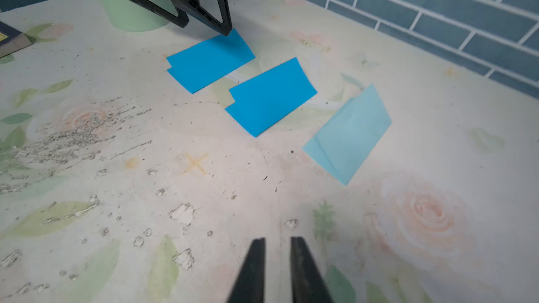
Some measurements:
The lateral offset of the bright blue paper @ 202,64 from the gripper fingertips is 10.6 centimeters left.
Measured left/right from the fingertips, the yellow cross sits 8.3 centimeters left.
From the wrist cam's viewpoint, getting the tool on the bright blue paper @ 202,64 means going up.
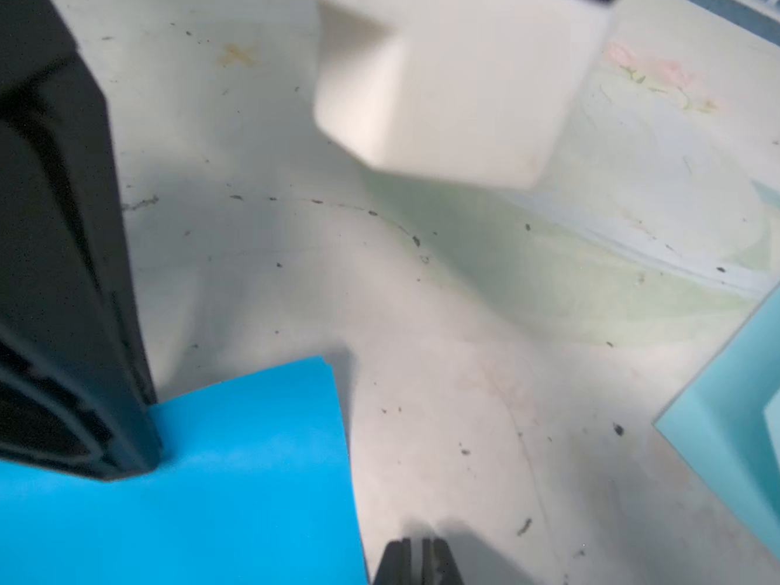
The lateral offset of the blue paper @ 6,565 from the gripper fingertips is 9.4 centimeters left.
